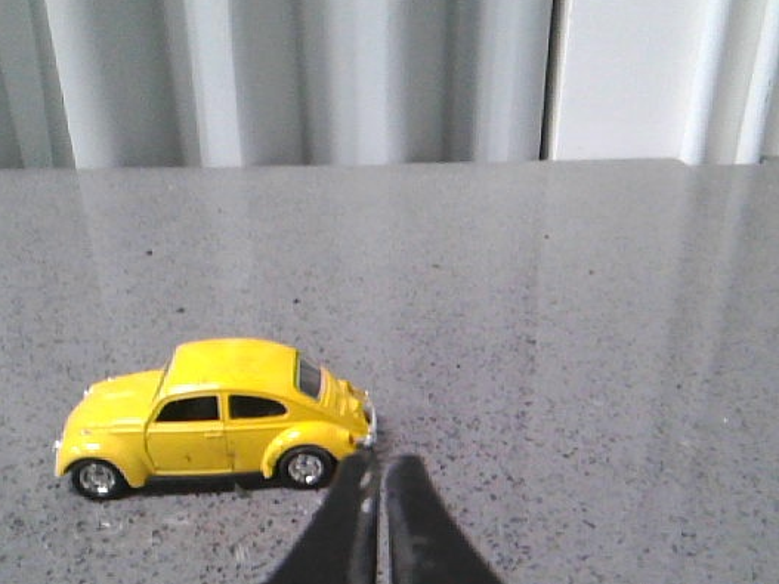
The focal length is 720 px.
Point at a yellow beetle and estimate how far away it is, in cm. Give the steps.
Pixel: (234, 404)
Edges: (66, 424), (371, 407)
Span in pixels = √((371 - 66)² + (424 - 407)²) = 305 px
Real span ≈ 10.6 cm
Depth = focal length · real span / span in pixels = 720 · 10.6 / 305 = 25.0 cm
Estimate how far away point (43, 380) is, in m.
0.316
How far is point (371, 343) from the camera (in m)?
0.342
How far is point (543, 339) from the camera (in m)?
0.345
